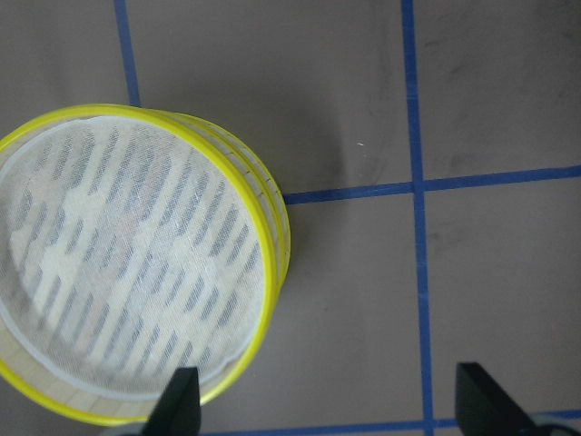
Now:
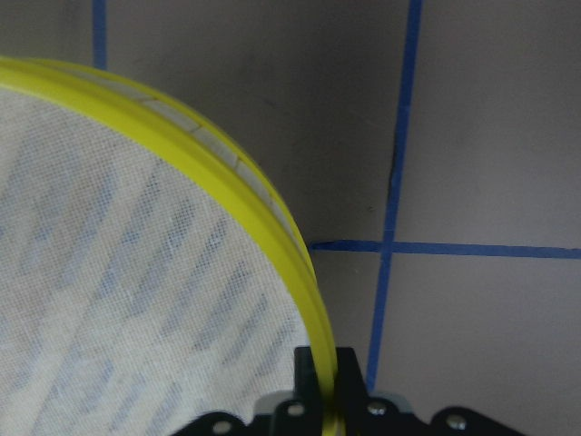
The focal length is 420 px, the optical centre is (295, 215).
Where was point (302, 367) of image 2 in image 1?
on the gripper
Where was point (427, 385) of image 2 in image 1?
out of view
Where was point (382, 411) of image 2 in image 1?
on the gripper
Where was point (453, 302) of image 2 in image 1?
out of view
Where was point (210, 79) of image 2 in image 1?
[511, 22]
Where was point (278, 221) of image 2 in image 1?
moved
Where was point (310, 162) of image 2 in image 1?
out of view
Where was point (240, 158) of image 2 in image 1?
moved
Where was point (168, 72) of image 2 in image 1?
[472, 23]
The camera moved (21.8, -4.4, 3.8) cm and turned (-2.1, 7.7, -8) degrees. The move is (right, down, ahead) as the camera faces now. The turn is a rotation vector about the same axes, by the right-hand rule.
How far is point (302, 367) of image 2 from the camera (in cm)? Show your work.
In image 1: it moves with the camera, so can't triangulate
Depth by eye: about 14.1 cm
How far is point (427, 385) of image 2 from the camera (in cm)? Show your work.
In image 1: out of view, so can't triangulate
Depth by eye: about 39.5 cm
